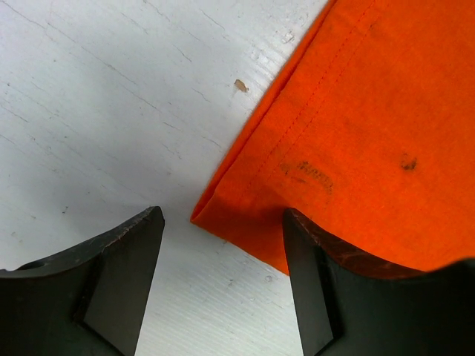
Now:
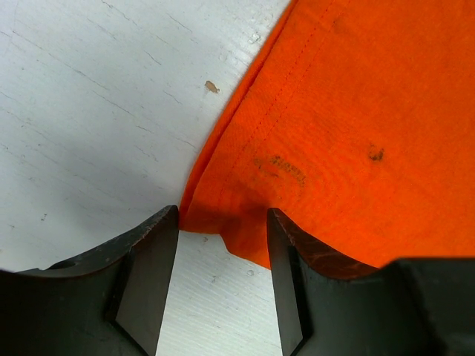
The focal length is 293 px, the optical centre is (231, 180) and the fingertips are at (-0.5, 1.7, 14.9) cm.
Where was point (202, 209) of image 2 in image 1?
[221, 211]
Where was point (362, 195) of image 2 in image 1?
[392, 205]
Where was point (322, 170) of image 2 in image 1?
[351, 177]
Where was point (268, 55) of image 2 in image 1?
[301, 58]
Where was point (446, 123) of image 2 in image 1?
out of view
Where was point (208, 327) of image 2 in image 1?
[222, 332]
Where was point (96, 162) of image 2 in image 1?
[120, 156]
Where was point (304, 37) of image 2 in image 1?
[339, 41]
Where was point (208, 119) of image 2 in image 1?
[235, 118]
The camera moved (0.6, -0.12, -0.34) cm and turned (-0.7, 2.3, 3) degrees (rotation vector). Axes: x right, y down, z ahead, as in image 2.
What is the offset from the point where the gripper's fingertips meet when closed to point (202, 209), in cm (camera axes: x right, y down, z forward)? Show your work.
In image 1: (221, 211)
Lens distortion: small
With the camera's turn undone = (221, 211) rotated by (0.7, -2.3, -3) degrees = (211, 208)
Disparity in x = 211 - 202 = 9 px, too small to triangulate
Depth ≈ 15.3 cm
Right of the camera = (x - centre x) * depth / focal length = (202 - 231) * 15.3 / 293 = -1.5 cm
Down from the camera = (y - centre y) * depth / focal length = (209 - 180) * 15.3 / 293 = 1.5 cm
Offset = (right, down, depth) - fingertips = (-1.5, 1.5, 15.3) - (-0.5, 1.7, 14.9) = (-1.0, -0.2, 0.4) cm
Would the fingertips close on that exact spot? yes
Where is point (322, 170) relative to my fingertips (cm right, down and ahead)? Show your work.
In image 1: (351, 177)
Lens distortion: small
With the camera's turn undone = (351, 177) rotated by (0.7, -2.3, -3) degrees = (337, 168)
Disparity in x = 337 - 322 = 15 px
Pixels from centre = 337 - 231 = 106 px
Depth = (focal length * move right - pixels from centre * move ahead) / disparity = (293 * 0.6 - 106 * (-0.34)) / 15 = (175.8 - (-36.04)) / 15 = 211.84 / 15 = 14.1 cm
Right of the camera = (x - centre x) * depth / focal length = (322 - 231) * 14.1 / 293 = 4.4 cm
Down from the camera = (y - centre y) * depth / focal length = (170 - 180) * 14.1 / 293 = -0.5 cm
Offset = (right, down, depth) - fingertips = (4.4, -0.5, 14.1) - (-0.5, 1.7, 14.9) = (4.9, -2.2, -0.8) cm
Would the fingertips close on that exact spot? no
